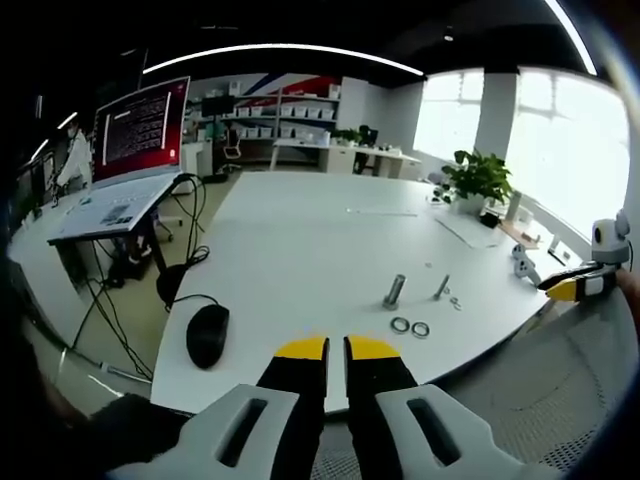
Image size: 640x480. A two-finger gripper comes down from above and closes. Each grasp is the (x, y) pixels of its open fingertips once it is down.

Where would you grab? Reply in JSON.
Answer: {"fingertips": [[185, 332], [232, 336]]}

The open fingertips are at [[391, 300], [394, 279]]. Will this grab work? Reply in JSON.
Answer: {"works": true}

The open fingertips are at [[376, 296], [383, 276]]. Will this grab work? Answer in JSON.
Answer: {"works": false, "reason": "misses"}

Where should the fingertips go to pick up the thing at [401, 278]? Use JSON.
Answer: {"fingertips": [[382, 282], [409, 298]]}

